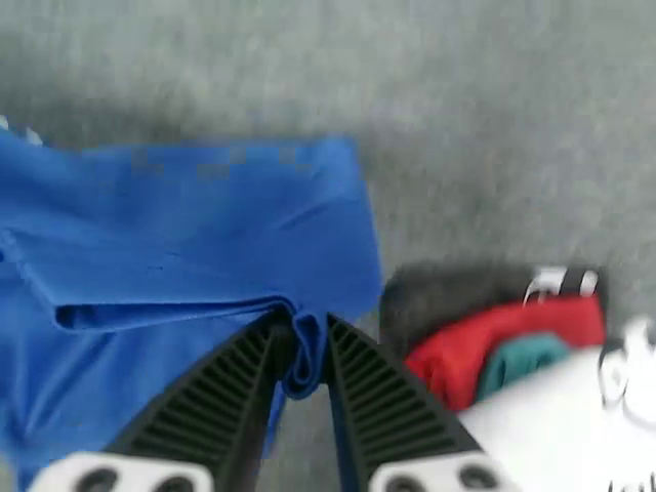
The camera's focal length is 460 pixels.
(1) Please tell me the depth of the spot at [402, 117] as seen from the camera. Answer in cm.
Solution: Roughly 28.4 centimeters from the viewpoint.
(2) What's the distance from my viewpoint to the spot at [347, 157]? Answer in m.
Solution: About 0.258 meters from the camera.
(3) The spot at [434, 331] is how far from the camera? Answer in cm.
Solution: Close to 24.1 centimeters.
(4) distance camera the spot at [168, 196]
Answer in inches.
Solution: About 9.3 inches from the camera.
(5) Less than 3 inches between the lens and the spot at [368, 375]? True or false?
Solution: false
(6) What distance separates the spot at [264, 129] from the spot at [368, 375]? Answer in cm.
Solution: Best guess: 19.7 centimeters.
